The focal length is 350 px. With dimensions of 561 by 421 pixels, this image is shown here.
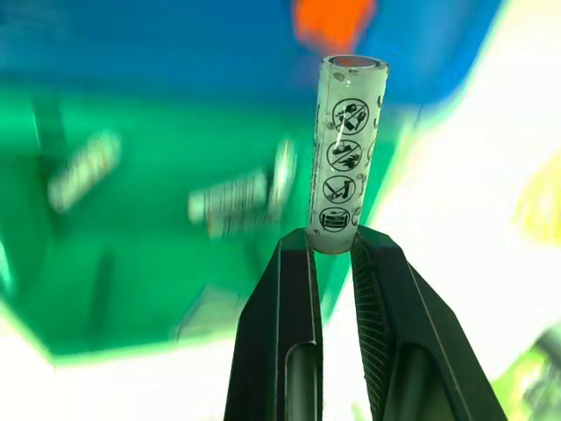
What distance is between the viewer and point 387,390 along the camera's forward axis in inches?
2.45

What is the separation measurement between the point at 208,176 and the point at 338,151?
107 mm

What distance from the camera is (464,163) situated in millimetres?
231

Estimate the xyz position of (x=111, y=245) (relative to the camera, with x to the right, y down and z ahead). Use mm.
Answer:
(-81, 17, 169)

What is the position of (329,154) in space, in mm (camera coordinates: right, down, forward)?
(12, -13, 79)

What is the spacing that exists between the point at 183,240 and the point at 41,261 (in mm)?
63

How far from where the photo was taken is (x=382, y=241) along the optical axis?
84mm

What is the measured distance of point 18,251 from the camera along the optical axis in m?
0.14

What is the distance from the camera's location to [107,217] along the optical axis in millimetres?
167

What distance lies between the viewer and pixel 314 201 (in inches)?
3.45

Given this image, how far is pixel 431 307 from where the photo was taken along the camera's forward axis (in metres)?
0.06

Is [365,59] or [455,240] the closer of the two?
[365,59]

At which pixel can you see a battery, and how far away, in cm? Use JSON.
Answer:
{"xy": [345, 149], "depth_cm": 7.8}

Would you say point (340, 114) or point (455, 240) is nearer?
point (340, 114)

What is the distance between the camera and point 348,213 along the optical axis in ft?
0.28

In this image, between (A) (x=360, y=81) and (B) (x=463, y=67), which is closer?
(A) (x=360, y=81)

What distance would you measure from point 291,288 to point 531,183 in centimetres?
27.9

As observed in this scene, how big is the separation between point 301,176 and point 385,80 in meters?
0.10
